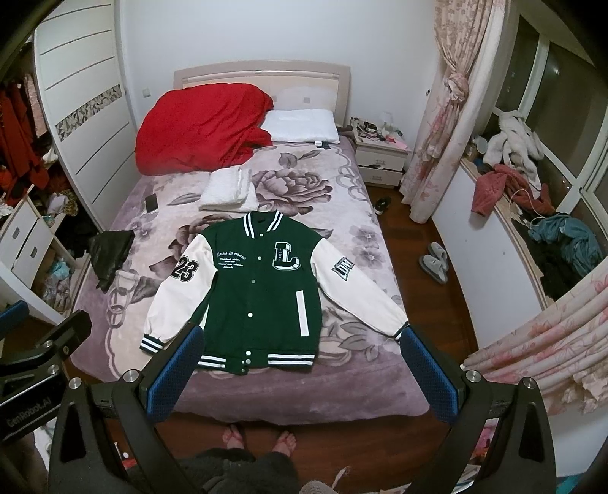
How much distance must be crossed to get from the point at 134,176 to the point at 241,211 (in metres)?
1.520

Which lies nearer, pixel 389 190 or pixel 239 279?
pixel 239 279

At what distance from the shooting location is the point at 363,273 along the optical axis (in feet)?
3.111

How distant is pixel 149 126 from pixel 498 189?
2284 millimetres

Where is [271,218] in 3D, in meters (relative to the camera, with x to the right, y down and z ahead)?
(-0.157, -0.171, 1.073)

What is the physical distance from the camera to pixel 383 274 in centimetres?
96.9

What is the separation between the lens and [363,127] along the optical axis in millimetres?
1781

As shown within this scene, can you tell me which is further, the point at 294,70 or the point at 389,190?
the point at 389,190

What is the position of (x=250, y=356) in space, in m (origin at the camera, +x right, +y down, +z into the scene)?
(-0.177, 0.327, 0.693)

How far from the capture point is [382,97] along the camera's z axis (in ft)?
5.332

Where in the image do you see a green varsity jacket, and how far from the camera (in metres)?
[258, 289], 0.835 metres

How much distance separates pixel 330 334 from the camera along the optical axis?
775 millimetres

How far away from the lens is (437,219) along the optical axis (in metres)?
1.748

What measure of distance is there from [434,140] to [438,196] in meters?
0.468

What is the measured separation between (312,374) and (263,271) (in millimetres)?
420

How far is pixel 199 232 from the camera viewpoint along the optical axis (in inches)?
38.93

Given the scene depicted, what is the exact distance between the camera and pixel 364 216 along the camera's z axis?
117.0 centimetres

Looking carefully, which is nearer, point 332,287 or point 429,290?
point 332,287
